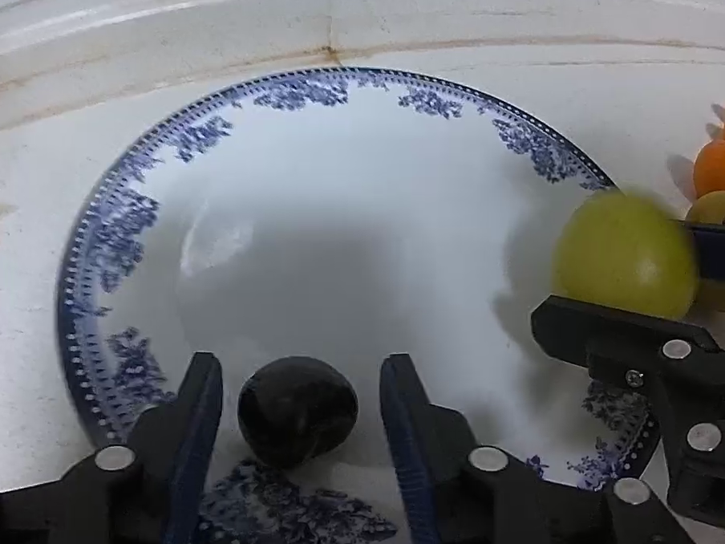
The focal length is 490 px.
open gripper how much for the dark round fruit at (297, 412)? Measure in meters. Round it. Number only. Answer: 0.03
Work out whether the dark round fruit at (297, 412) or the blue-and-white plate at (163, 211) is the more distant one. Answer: blue-and-white plate
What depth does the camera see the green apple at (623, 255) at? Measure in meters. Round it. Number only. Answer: 0.11
